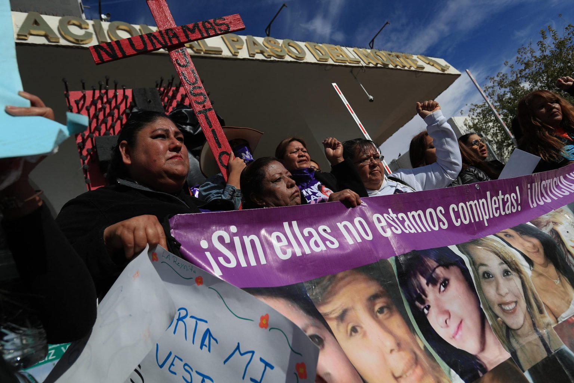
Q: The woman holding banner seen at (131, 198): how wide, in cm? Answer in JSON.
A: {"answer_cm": 54.8}
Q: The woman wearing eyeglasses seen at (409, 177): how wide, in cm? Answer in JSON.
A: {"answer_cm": 44.6}
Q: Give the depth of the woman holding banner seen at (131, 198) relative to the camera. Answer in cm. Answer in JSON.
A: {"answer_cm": 177.6}
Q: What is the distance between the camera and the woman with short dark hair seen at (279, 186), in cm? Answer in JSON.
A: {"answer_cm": 212.6}
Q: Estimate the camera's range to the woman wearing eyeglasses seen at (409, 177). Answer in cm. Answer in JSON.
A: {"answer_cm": 283.0}
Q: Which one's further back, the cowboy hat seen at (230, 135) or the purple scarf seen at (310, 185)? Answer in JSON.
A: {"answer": "cowboy hat"}
